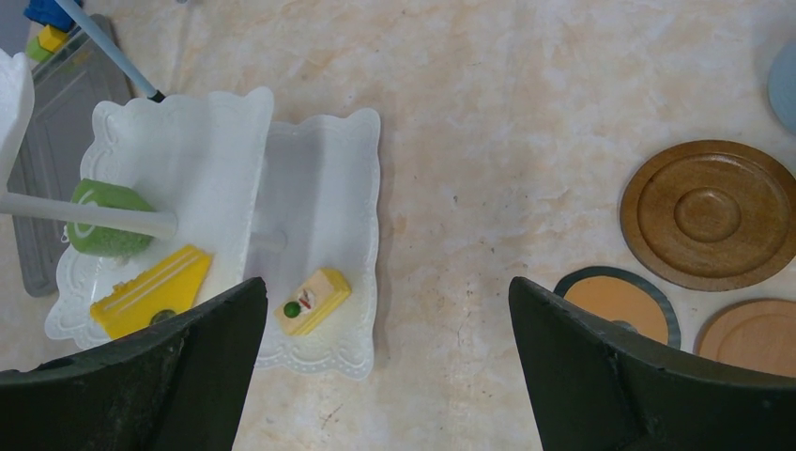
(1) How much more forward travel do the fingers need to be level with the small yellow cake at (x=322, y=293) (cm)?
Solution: I'd say 10.5 cm.
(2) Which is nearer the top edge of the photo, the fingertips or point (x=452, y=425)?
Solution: The fingertips are nearer the top of the photo than point (x=452, y=425).
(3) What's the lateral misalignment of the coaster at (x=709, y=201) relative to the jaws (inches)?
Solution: About 9.1 in right, I think.
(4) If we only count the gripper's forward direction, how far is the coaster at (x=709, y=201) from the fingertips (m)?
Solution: 0.122 m in the pointing direction.
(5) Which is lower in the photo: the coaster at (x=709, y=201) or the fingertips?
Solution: The fingertips are lower in the photo.
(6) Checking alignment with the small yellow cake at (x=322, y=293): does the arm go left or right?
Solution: It's left for the small yellow cake at (x=322, y=293).
